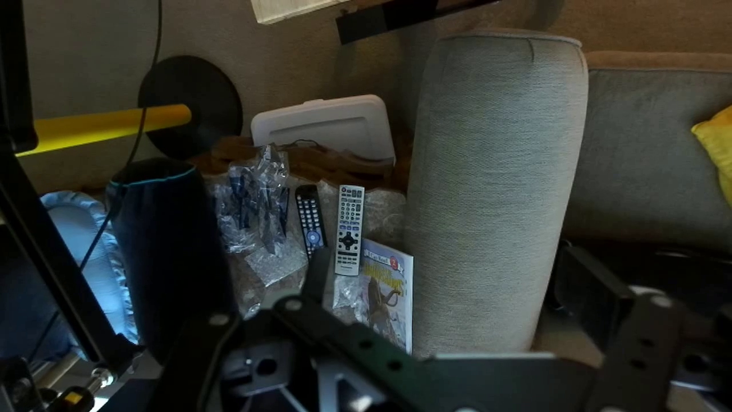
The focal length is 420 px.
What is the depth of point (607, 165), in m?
0.876
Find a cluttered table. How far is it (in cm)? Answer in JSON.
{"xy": [386, 203], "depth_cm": 84.9}
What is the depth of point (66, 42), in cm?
141.6
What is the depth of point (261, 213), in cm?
84.8
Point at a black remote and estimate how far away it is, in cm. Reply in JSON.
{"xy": [310, 220], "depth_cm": 83.8}
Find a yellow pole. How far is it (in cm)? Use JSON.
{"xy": [115, 127], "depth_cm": 106.7}
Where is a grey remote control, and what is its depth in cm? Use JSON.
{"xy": [349, 229], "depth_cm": 85.2}
